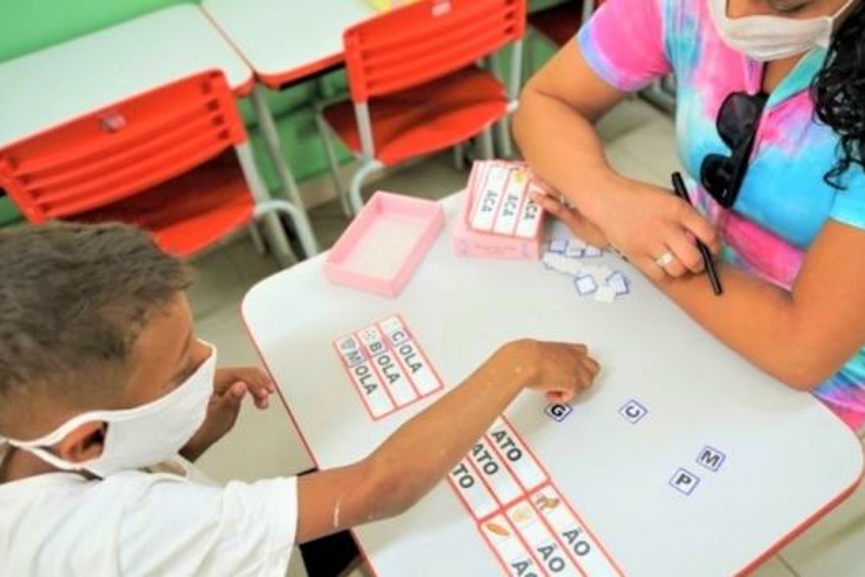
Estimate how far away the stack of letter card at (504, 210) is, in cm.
115.3
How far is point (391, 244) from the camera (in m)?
1.165
